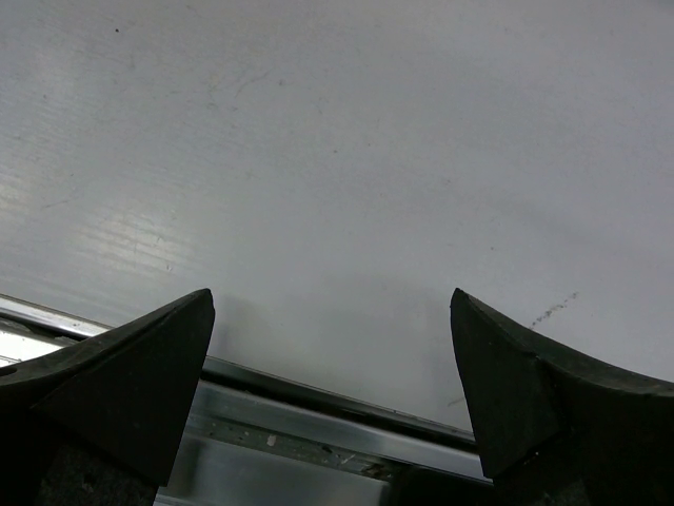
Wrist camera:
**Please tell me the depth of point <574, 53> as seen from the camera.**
That's 285 mm.

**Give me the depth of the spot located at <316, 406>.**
173 mm, roughly.

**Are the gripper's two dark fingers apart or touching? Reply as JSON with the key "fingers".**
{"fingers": "apart"}

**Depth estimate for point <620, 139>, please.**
Estimated at 273 mm.

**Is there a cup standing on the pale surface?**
No, there is no cup on the pale surface.

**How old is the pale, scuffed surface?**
Can't tell from the photo.

